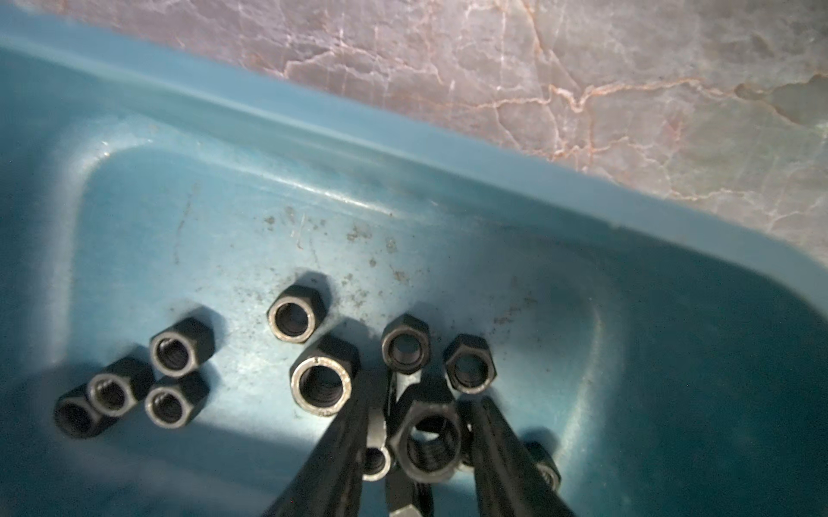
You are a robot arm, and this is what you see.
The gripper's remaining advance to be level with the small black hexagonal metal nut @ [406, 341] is 2.2 centimeters.
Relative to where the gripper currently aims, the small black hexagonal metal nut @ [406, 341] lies 0.4 centimeters left and 1.0 centimeters up.
